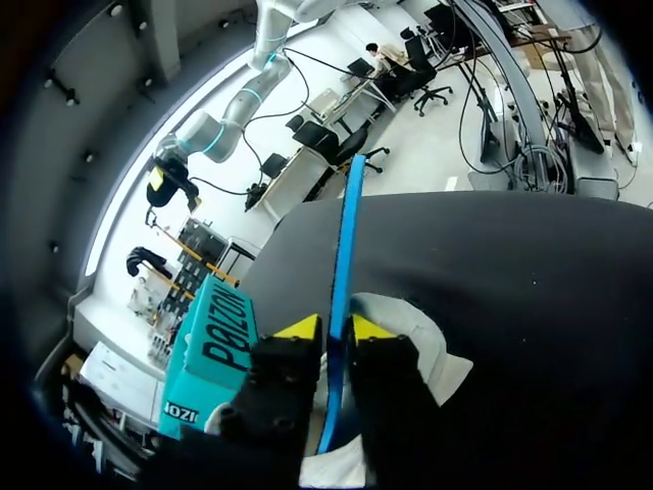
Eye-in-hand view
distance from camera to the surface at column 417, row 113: 240.1 cm
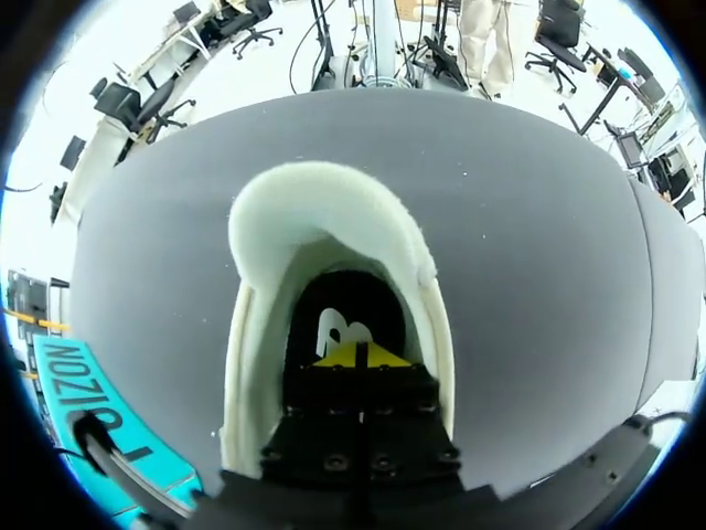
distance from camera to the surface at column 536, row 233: 14.3 cm
